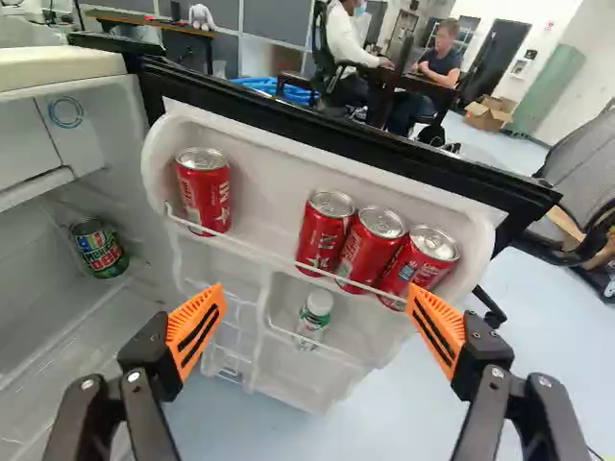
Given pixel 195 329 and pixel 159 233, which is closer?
pixel 195 329

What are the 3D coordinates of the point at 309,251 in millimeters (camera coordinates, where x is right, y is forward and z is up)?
(-8, 275, -15)

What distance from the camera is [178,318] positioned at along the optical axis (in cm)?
13.4

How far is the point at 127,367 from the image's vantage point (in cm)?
10.1

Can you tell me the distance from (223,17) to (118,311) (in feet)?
10.902

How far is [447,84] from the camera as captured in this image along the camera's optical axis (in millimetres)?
2169

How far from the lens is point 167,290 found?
56.2 cm

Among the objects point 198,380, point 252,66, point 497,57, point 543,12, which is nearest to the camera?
point 198,380

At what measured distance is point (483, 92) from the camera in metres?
5.374

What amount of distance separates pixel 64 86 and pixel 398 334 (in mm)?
475

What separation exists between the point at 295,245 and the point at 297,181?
0.089 m

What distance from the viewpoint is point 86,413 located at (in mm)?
86

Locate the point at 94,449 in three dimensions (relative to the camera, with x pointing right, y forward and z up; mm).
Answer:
(-85, 83, -81)

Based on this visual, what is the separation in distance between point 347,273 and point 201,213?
194 millimetres

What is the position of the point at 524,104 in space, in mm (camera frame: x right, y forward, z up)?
(4549, 4931, 2955)

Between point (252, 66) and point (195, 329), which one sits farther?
point (252, 66)

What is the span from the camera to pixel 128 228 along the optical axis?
437 millimetres

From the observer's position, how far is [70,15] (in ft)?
5.882

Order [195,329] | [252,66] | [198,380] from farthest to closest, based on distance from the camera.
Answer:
[252,66]
[198,380]
[195,329]

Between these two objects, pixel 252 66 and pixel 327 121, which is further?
pixel 252 66

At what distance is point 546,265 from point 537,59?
5.550 m

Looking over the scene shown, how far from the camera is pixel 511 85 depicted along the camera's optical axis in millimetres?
4956

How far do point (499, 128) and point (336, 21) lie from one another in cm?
511.6
